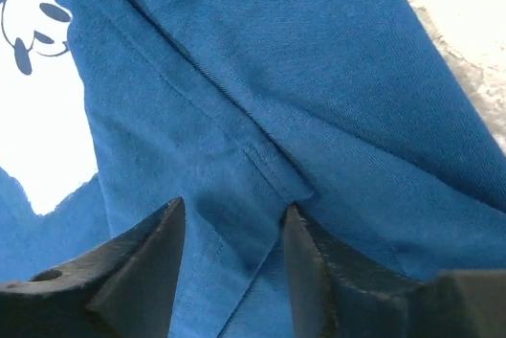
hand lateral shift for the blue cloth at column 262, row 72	1 centimeter right
